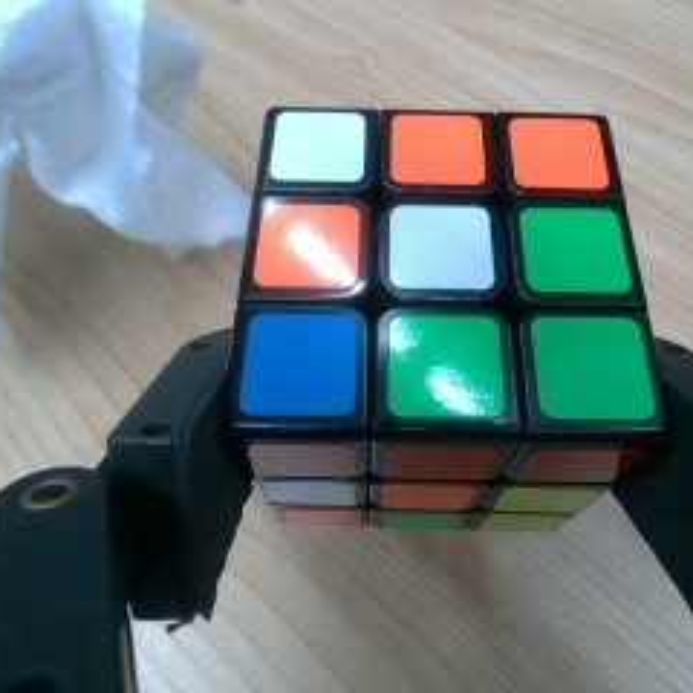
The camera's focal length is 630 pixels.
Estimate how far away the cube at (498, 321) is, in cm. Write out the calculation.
Actual size ≈ 4.9 cm
Edge pixels: (236, 316), (649, 325)
Apparent size = √((649 − 236)² + (325 − 316)²) = 413 px
Depth = focal length × actual size / apparent size = 630 × 4.9 / 413 = 7.5 cm
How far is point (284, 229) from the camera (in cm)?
8.0
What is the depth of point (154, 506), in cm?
6.3
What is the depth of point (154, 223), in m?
0.165
